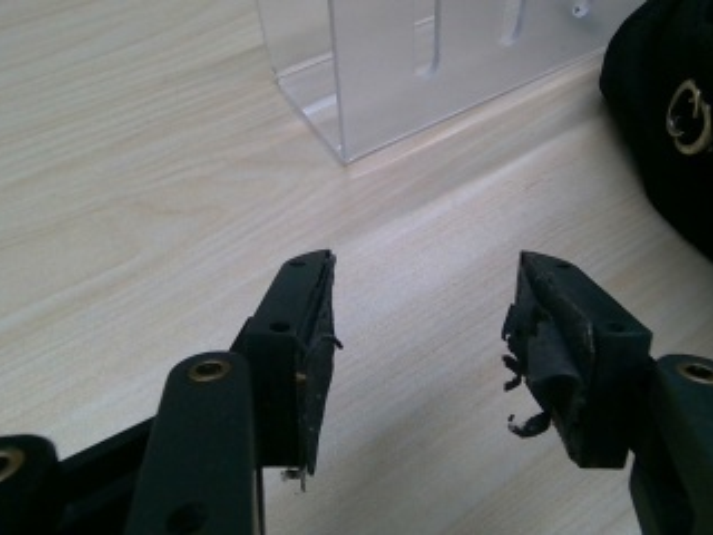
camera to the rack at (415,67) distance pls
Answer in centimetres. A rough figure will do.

Maybe 17 cm.

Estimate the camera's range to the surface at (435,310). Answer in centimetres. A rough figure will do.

Maybe 16 cm.

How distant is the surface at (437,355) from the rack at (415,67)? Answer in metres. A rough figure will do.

Looks like 0.10 m.

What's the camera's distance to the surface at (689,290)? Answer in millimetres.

The surface at (689,290) sits about 155 mm away.

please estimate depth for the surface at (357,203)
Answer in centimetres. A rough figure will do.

The camera is 18 cm from the surface at (357,203).

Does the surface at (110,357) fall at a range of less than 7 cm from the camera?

Nope.

